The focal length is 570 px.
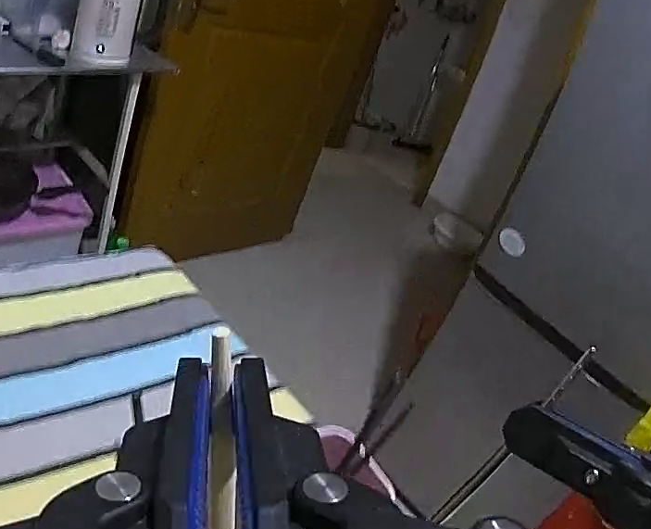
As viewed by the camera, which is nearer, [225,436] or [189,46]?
[225,436]

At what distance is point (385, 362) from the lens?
189.1 cm

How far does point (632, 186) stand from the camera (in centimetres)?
93.6

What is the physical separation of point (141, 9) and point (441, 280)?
5.890 feet

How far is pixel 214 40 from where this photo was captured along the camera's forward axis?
1.471 m

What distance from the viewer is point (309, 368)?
67.78 inches

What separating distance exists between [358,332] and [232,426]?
1.886 metres

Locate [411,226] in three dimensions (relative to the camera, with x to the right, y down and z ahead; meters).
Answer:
(0.454, -0.193, 2.962)

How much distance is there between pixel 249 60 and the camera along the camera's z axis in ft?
5.297

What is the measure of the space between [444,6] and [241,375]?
13.460ft

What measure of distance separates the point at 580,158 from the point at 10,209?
1244mm

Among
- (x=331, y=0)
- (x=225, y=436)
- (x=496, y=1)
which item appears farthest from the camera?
(x=496, y=1)

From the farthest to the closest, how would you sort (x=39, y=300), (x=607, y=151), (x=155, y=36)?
(x=155, y=36), (x=607, y=151), (x=39, y=300)

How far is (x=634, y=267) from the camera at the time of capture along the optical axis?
0.958 m

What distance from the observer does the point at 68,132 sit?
1528 millimetres

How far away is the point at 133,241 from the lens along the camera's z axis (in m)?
1.694

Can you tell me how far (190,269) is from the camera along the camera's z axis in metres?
1.904

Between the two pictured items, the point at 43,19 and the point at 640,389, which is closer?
the point at 640,389

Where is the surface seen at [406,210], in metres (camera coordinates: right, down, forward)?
(0.445, -0.288, 3.096)

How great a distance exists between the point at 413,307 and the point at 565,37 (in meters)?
1.549

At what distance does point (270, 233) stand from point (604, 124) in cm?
150.5

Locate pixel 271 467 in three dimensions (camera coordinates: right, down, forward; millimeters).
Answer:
(-8, 32, 87)

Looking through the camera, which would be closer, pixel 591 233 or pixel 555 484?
pixel 591 233
